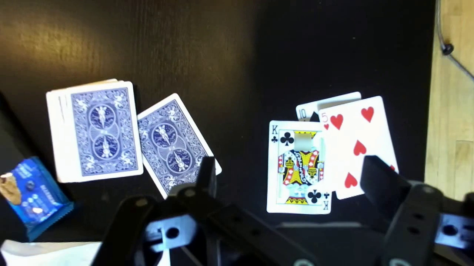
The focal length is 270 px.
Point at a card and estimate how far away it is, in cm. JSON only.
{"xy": [175, 148], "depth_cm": 26.7}
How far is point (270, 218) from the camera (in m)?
0.265
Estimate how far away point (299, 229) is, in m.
0.096
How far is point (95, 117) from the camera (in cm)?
26.3
